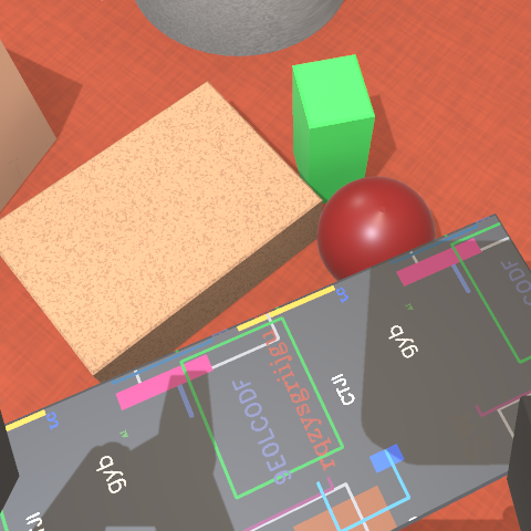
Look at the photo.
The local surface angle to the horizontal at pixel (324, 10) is 88°.
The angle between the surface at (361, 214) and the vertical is 69°.
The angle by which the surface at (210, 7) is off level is 89°.
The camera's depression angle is 68°.
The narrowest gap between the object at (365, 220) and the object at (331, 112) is 5mm.
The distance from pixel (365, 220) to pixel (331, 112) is 35mm.
